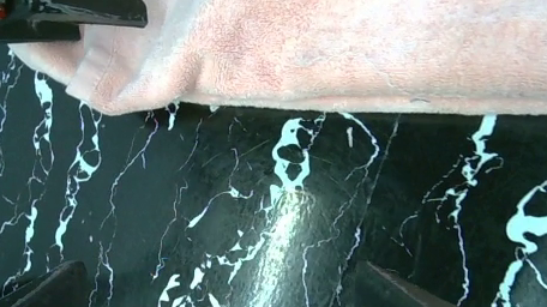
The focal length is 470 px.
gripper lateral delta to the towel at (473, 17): 11.7 centimeters right
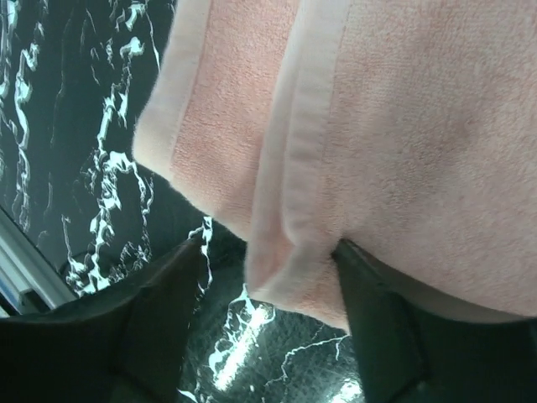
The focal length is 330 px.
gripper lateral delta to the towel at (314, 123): 1.9 centimeters right
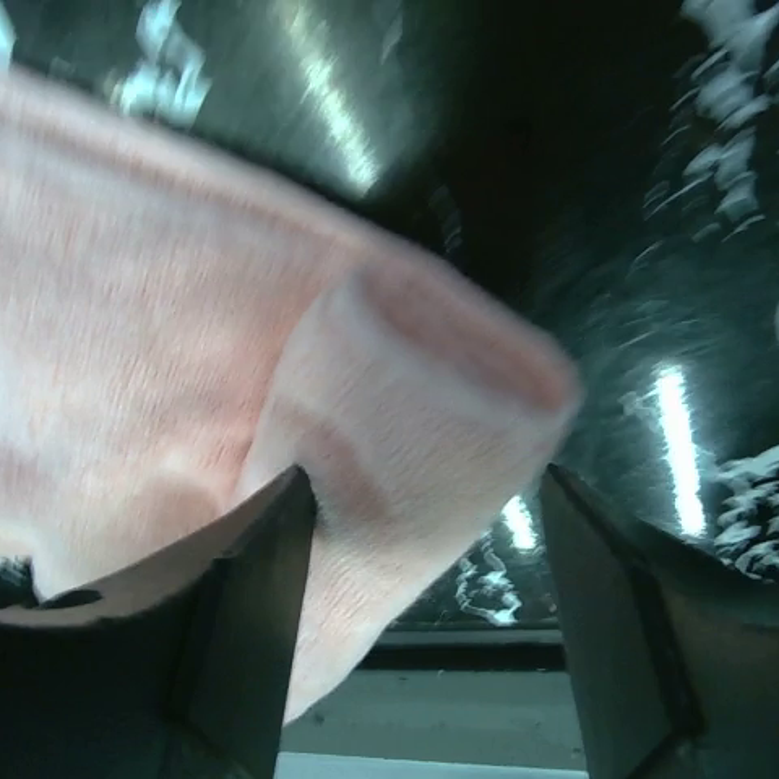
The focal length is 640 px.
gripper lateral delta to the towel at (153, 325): 7.0 centimeters left
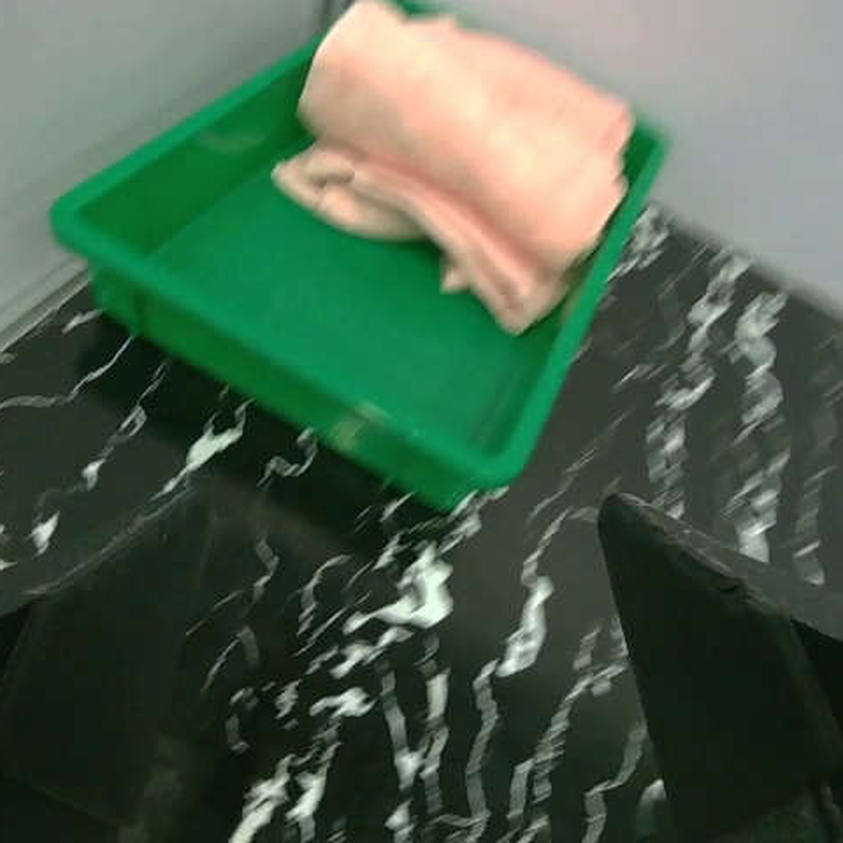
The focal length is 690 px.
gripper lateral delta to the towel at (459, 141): 2.7 centimeters right
